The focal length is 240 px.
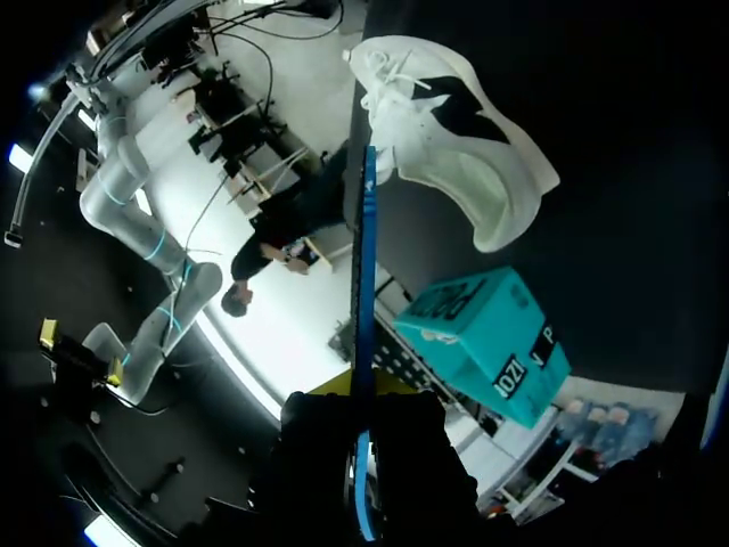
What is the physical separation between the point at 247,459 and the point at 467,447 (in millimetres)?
2969

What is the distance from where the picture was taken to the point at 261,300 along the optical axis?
121.38 inches

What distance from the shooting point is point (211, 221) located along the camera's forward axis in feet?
10.069

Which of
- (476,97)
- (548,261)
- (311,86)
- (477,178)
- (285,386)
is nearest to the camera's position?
(476,97)

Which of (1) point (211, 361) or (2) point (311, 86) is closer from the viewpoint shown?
(2) point (311, 86)

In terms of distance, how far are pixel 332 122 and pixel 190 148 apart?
3.328m

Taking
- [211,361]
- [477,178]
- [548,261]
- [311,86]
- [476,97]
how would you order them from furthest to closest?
1. [211,361]
2. [311,86]
3. [548,261]
4. [477,178]
5. [476,97]

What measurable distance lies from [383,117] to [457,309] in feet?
1.049

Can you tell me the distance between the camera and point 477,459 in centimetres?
216.5

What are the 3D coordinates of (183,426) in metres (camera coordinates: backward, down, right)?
(-1.752, 1.670, -2.056)

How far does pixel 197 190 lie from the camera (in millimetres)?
3055

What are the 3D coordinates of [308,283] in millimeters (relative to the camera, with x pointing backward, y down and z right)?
(-3194, 49, -770)

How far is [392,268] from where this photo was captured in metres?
0.897

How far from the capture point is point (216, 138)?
194.8cm

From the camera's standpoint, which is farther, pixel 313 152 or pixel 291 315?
pixel 291 315

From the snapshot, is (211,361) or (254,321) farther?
(254,321)

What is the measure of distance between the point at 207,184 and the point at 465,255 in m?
4.109

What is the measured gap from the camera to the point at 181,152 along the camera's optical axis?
3.030 meters

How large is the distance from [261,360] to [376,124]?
3401mm

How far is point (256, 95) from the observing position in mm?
2355

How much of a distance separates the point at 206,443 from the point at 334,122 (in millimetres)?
3651

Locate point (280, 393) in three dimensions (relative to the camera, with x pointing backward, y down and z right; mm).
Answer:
(-2988, 1614, -1193)

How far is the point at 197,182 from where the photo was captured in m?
3.060
